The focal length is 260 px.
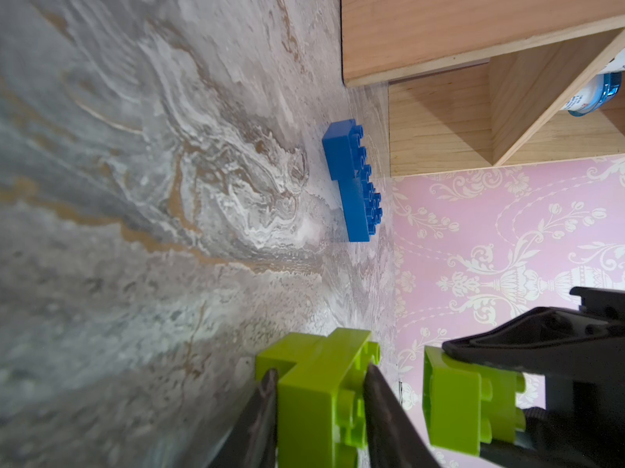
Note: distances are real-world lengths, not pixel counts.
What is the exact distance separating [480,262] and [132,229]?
708mm

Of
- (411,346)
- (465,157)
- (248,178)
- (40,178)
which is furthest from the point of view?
(411,346)

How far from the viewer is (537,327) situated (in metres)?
0.143

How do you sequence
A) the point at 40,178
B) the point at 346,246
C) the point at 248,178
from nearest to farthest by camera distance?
the point at 40,178 → the point at 248,178 → the point at 346,246

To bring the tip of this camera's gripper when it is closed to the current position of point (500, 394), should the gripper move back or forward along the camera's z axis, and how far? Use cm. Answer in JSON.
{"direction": "forward", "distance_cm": 2.4}

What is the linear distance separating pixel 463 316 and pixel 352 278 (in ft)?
1.698

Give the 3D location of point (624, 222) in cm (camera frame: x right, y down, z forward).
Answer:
(63.4, -2.3, 50.8)

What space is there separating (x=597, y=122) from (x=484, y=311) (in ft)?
1.331

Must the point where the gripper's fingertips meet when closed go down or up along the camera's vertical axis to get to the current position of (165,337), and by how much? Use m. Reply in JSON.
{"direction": "up", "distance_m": 0.023}

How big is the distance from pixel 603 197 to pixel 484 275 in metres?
0.270

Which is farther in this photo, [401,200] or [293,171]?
[401,200]

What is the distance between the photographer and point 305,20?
0.538 ft

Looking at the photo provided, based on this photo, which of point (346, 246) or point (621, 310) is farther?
point (346, 246)

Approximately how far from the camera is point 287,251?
0.135m

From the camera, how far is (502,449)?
115 millimetres

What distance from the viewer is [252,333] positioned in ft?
0.350

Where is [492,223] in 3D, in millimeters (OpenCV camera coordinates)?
(424, -24, 602)

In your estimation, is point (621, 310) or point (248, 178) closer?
point (248, 178)

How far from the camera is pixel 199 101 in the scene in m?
0.084

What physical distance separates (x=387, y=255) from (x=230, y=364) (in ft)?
1.457

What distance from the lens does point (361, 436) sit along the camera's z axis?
0.089 m

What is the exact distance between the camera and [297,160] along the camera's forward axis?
14.9 cm

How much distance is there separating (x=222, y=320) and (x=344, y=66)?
9.11 inches

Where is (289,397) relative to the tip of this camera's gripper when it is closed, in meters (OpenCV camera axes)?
(-0.011, -0.001, -0.013)

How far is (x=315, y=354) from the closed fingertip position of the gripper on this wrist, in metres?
0.011

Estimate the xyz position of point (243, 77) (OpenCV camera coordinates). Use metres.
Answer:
(-0.027, -0.059, 0.105)

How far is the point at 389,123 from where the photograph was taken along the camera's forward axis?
59.3 centimetres
